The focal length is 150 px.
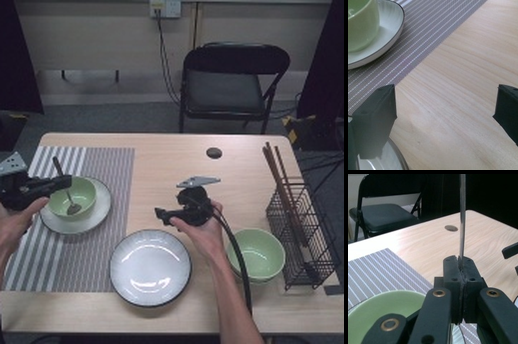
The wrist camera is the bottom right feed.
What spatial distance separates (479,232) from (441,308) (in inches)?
21.16

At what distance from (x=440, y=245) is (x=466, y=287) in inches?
14.90

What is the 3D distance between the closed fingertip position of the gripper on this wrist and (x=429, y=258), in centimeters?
28.4

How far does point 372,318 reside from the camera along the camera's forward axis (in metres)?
0.191

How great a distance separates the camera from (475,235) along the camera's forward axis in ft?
1.741

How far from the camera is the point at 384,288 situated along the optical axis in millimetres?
303

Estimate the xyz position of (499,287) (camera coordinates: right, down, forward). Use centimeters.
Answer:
(15.4, 6.4, 34.2)

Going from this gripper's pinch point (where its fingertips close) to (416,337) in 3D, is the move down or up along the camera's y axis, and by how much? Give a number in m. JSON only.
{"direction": "down", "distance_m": 0.018}

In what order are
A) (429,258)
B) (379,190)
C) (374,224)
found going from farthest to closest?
1. (374,224)
2. (379,190)
3. (429,258)

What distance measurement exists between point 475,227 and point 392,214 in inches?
28.74

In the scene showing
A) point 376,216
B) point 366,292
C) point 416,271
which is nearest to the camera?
point 366,292

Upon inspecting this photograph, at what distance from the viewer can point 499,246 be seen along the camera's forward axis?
1.612ft

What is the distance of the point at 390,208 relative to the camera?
118.8 cm

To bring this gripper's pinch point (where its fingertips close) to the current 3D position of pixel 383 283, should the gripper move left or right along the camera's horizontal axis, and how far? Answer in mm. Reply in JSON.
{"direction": "left", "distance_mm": 115}

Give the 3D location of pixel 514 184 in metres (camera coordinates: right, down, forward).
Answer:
(0.553, -0.501, 0.996)

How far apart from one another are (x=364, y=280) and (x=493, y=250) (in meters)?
0.365

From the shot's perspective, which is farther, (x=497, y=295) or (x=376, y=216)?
(x=376, y=216)

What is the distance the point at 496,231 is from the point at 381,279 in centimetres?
46.1

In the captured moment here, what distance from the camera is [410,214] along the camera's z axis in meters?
1.167

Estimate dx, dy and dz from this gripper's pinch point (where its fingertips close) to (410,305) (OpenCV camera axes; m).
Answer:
(-0.048, 0.056, 0.096)

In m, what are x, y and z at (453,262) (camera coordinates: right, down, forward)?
(0.014, 0.002, 0.106)

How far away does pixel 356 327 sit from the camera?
175mm

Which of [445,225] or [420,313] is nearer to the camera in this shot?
[420,313]

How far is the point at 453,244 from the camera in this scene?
463 mm

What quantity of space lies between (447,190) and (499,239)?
3.769ft

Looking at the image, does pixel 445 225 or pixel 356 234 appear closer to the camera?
pixel 445 225

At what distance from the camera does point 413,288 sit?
31.1 cm
